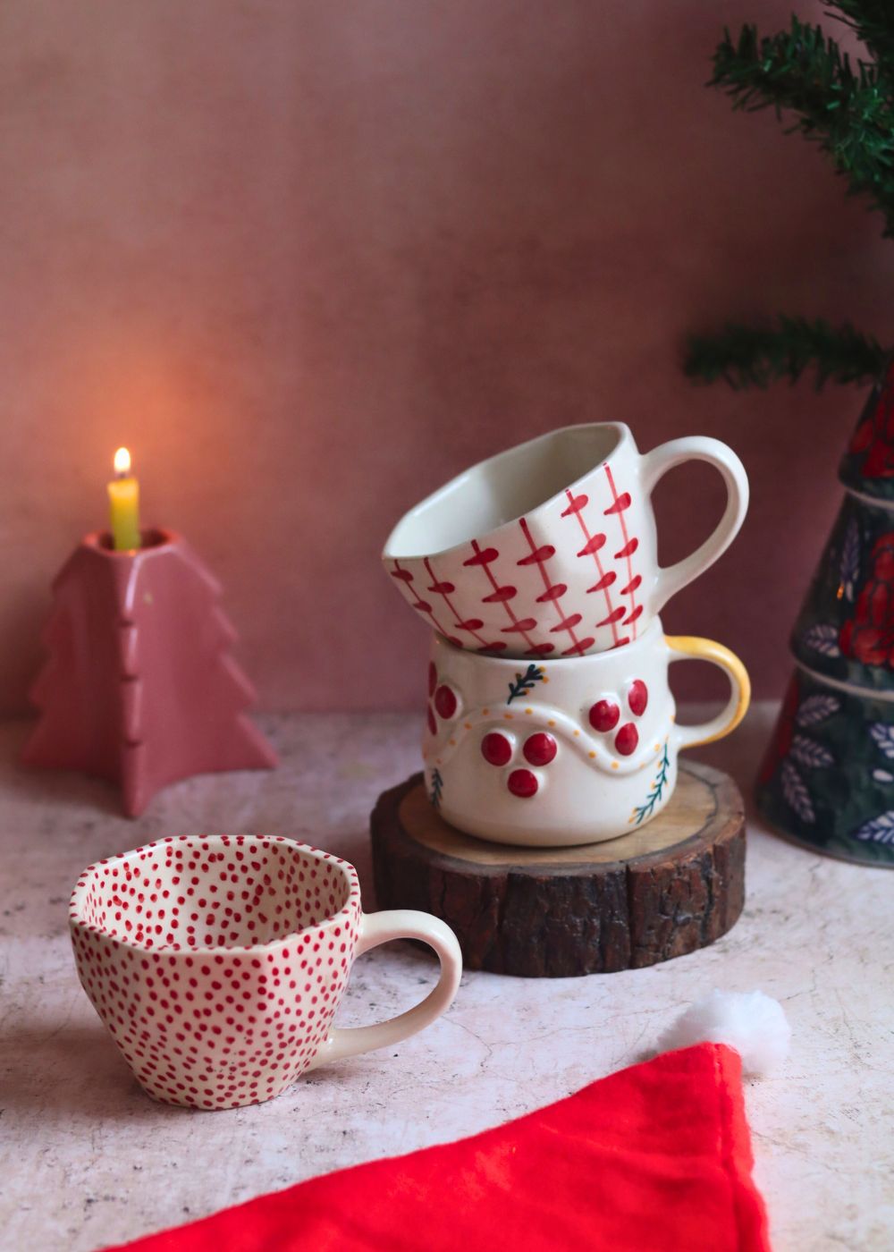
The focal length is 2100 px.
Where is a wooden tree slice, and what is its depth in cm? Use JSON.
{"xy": [571, 884], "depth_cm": 76.5}
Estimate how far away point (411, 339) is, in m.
0.959
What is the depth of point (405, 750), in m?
0.973
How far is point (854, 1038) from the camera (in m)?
0.735
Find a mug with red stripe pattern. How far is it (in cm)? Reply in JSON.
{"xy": [555, 545], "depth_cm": 74.0}
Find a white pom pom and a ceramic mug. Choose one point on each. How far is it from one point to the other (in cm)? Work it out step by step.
White pom pom: at (735, 1028), depth ≈ 70.9 cm
Ceramic mug: at (234, 963), depth ≈ 66.4 cm
Gap across the image ≈ 16.7 cm
Depth gap = 70.9 − 66.4 = 4.5 cm
Straight-line distance = √(gap across the image² + depth gap²) = √(16.7² + 4.5²) = 17.3 cm
